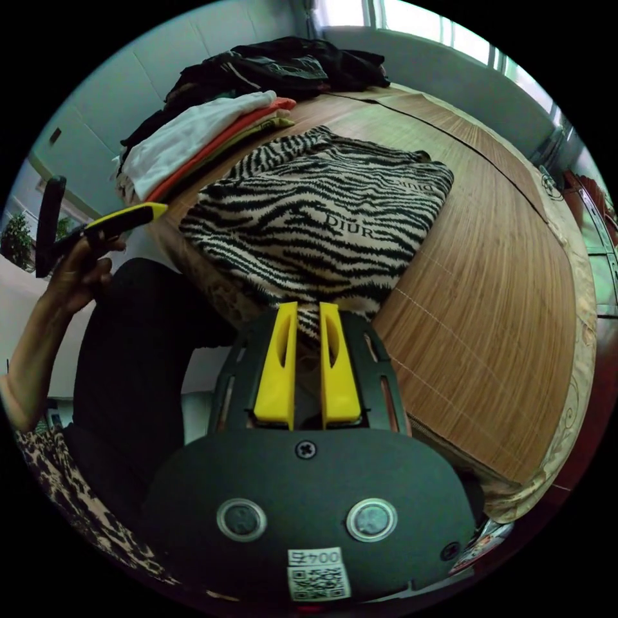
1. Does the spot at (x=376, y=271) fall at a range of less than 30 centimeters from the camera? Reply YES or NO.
YES
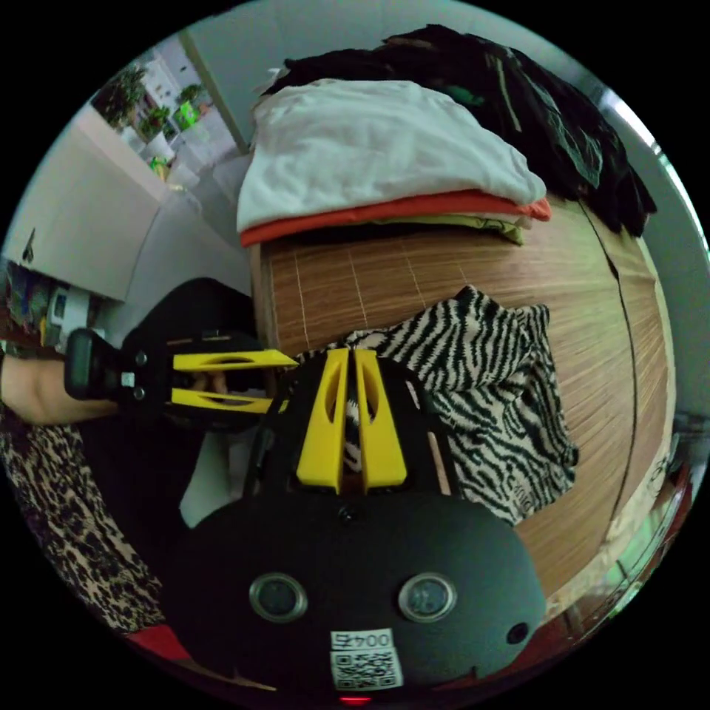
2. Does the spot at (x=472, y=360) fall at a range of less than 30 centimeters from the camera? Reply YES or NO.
YES
